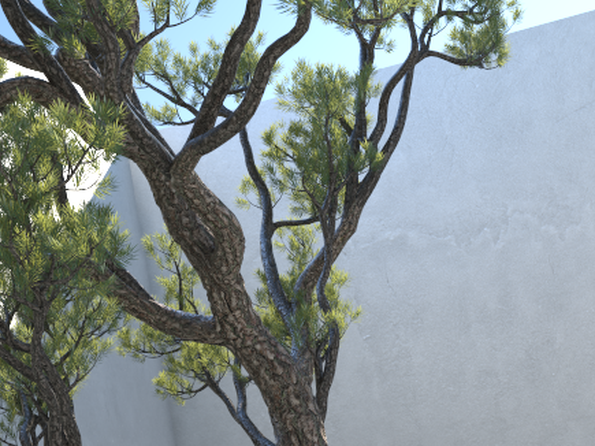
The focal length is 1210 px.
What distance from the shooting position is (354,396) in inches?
228

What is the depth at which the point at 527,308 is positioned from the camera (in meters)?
5.55

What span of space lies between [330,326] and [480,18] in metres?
1.05

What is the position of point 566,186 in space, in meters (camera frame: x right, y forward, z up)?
(1.23, 5.55, 0.16)

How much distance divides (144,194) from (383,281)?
1.37 metres

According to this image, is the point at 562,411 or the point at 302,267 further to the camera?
the point at 562,411

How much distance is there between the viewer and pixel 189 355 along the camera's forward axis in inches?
151

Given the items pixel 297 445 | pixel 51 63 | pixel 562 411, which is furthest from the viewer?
pixel 562 411

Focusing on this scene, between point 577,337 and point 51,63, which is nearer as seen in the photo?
point 51,63

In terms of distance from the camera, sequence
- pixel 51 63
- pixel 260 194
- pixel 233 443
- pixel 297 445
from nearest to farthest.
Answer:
pixel 51 63, pixel 297 445, pixel 260 194, pixel 233 443

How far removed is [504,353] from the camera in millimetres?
5554

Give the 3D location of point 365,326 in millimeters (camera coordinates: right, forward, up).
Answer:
(329, 5806, -496)

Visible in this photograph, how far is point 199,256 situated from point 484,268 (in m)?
3.04

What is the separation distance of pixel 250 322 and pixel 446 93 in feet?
10.3

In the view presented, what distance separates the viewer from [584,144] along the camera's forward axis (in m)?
5.55

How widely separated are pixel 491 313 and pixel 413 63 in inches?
96.1

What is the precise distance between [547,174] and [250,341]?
303 cm

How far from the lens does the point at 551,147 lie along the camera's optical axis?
5603 millimetres

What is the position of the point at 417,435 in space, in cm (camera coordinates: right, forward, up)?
(57, 565, -100)

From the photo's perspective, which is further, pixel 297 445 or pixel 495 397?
pixel 495 397

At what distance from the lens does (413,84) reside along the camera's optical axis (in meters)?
5.88

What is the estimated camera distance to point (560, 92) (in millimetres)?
5623

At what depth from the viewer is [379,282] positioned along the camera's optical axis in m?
5.81
